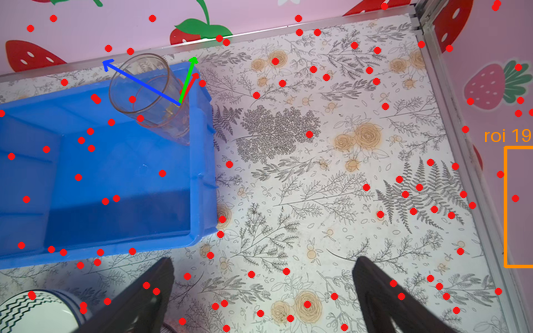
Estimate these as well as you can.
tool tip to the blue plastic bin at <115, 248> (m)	0.23
